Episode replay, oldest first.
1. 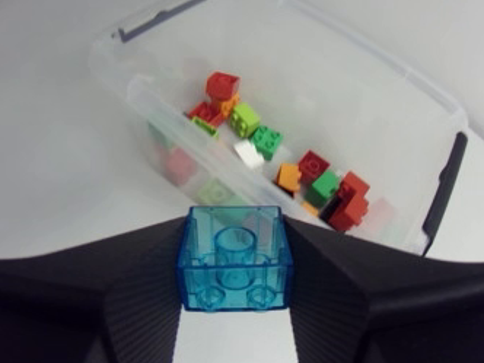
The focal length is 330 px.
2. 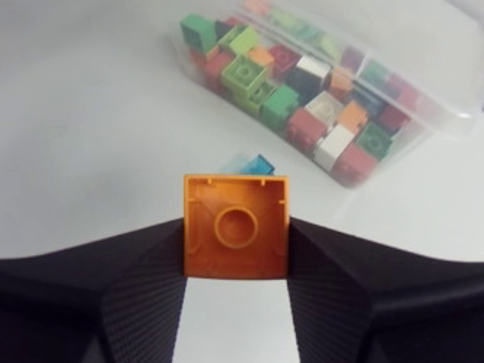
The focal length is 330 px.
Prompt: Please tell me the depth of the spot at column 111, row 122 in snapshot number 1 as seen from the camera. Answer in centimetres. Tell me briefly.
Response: Looks like 40.2 cm.

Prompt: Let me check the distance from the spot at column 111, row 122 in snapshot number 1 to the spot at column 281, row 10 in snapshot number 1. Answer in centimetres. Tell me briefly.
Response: Roughly 25.4 cm.

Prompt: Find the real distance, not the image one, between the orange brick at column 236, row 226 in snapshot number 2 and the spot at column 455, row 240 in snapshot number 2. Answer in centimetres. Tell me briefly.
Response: My estimate is 29.0 cm.

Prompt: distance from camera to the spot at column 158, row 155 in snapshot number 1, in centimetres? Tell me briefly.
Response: Around 32.3 cm.

